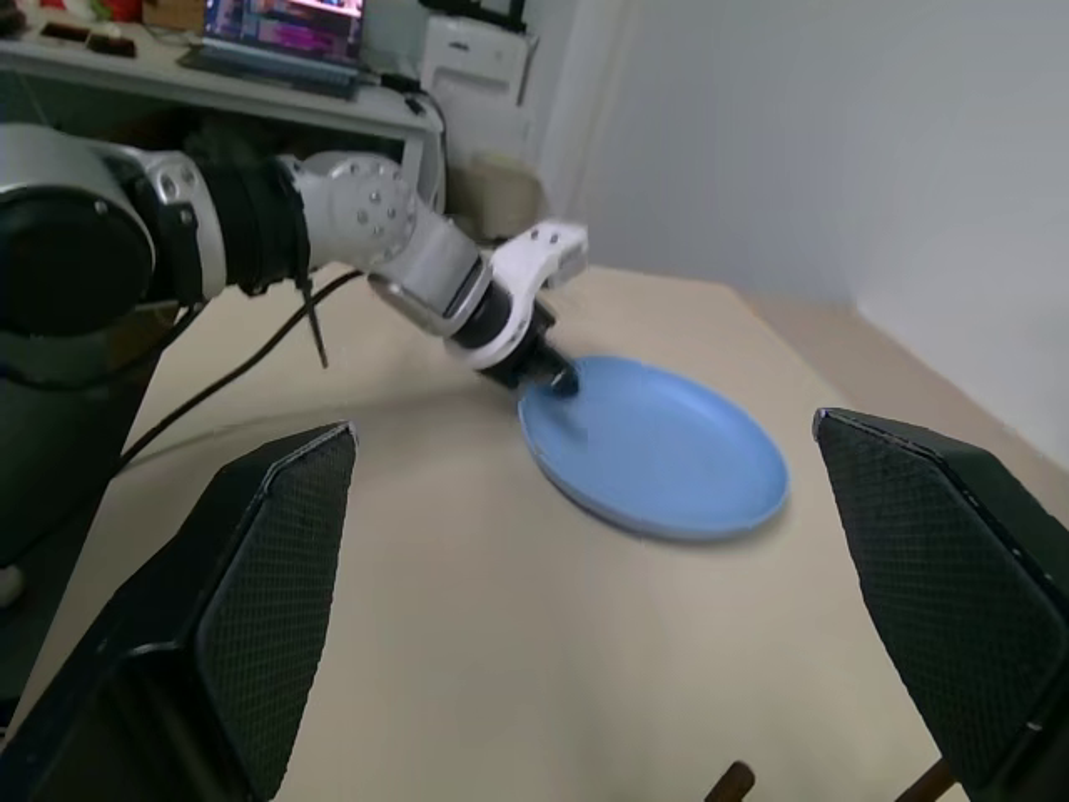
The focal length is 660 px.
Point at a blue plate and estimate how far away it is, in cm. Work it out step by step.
Position in the image: (647, 450)
Edge pixels: (520, 403), (784, 502)
Span in the image = √((784 − 520)² + (502 − 403)²) = 282 px
Physical span ≈ 18.5 cm
Depth = focal length × physical span ÷ span in the image = 660 × 18.5 ÷ 282 = 43.3 cm
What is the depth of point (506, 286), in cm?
42.4
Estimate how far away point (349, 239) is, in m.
0.335
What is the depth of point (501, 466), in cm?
41.4
